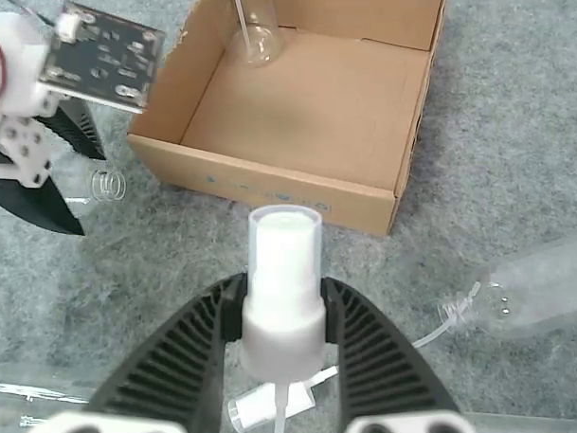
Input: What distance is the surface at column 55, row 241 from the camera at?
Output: 0.349 m
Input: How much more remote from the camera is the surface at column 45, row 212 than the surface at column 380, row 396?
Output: 0.187 m
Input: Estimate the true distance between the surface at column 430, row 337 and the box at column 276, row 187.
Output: 0.145 m
